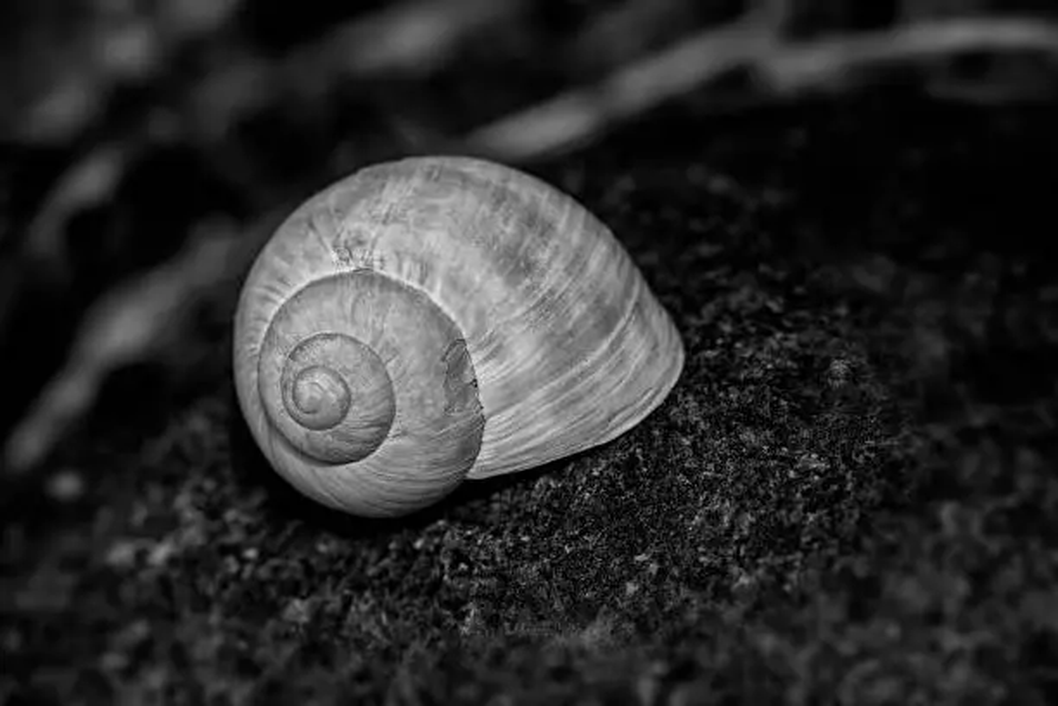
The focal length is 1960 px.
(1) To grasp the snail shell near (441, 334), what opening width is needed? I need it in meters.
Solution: 0.037 meters
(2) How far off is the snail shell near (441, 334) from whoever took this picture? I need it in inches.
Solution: 6.5 inches
